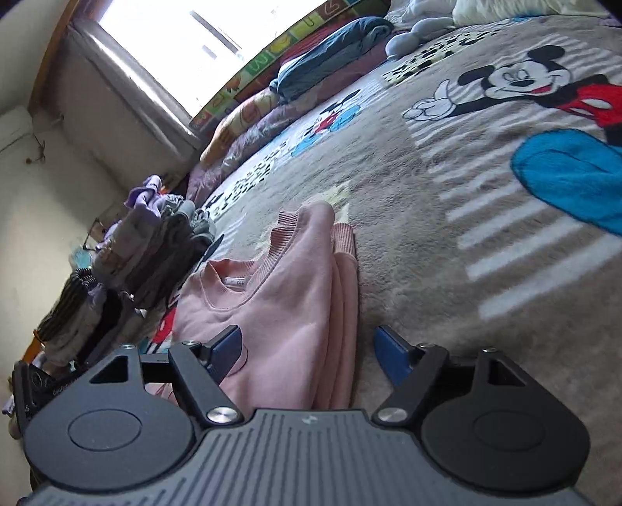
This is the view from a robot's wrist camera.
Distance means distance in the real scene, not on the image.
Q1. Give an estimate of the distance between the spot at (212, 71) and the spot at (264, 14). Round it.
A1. 50 centimeters.

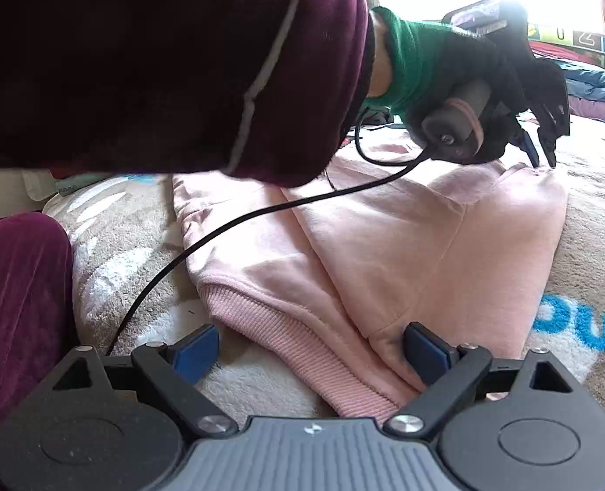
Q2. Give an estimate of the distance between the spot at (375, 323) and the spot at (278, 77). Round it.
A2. 12 centimeters.

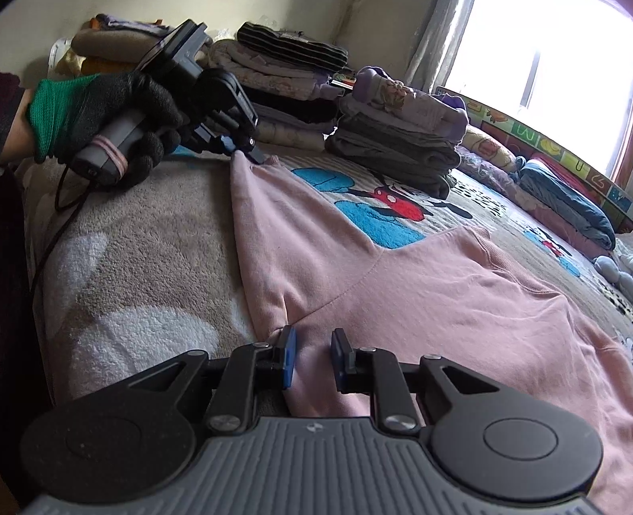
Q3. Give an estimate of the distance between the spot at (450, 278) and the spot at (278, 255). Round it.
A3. 15 centimeters.

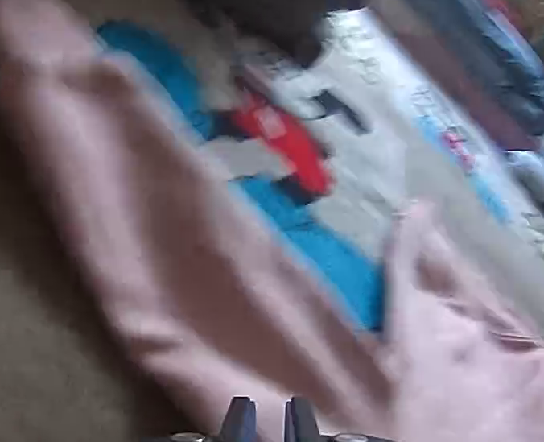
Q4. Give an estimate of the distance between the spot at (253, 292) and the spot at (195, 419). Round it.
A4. 5 centimeters.

